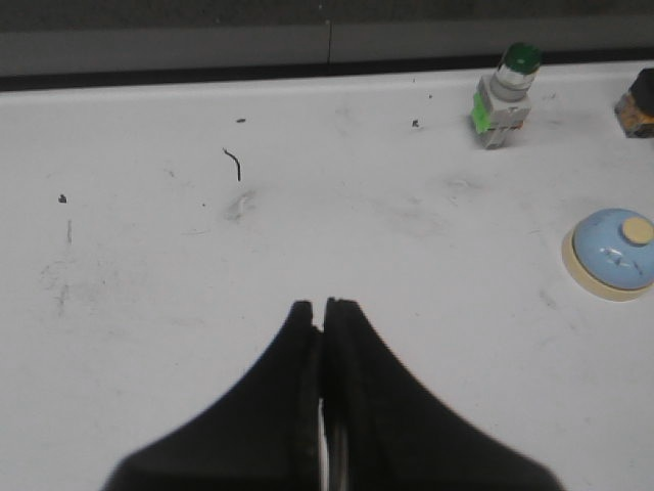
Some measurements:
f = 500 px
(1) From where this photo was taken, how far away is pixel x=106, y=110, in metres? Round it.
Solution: 0.41
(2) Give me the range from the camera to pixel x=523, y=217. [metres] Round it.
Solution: 0.38
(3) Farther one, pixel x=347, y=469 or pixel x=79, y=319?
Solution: pixel x=79, y=319
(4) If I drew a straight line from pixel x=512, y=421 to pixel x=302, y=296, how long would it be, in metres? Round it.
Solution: 0.15
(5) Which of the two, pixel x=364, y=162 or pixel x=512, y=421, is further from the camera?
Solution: pixel x=364, y=162
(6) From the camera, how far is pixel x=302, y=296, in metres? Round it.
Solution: 0.34
